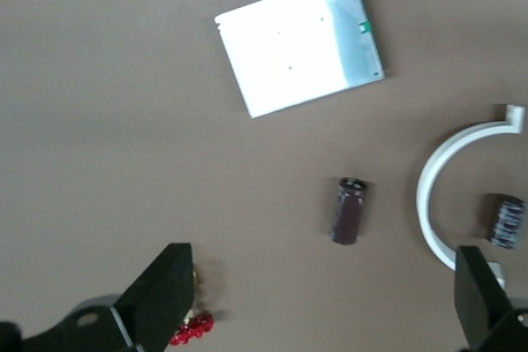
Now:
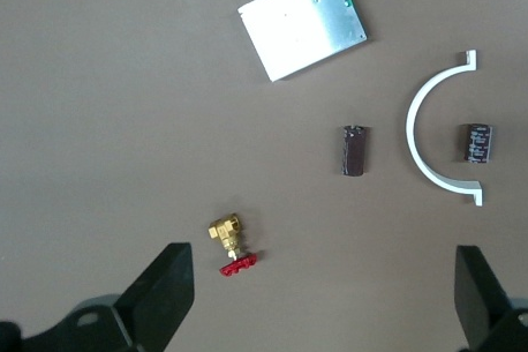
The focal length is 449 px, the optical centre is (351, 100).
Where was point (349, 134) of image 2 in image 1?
[345, 193]
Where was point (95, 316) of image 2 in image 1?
on the gripper
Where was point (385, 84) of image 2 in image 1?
[398, 133]
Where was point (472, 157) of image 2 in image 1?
[496, 238]
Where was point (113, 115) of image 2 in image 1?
[47, 128]
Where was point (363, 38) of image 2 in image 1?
[378, 76]
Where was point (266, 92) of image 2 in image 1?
[244, 125]
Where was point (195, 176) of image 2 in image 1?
[146, 214]
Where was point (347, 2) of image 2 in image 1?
[363, 27]
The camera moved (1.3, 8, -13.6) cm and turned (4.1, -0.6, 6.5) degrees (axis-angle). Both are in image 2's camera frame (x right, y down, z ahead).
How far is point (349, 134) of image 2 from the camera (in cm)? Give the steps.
In image 1: (345, 193)
Lens distortion: small
Corrected for the turn = (345, 193) rotated by (-4.1, 0.6, -6.5) degrees = (362, 227)
Shift in y = 227 - 134 = 93 px
Pixels from centre = 227 - 100 = 127 px
Depth = (focal length · move down - pixels from centre · move ahead) / shift = (449 · 8 - 127 · (-13.6)) / 93 = (3592 - (-1727.2)) / 93 = 5319.2 / 93 = 57.2 cm
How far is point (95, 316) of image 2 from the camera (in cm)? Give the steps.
In image 1: it moves with the camera, so can't triangulate
Estimated depth ≈ 10.5 cm
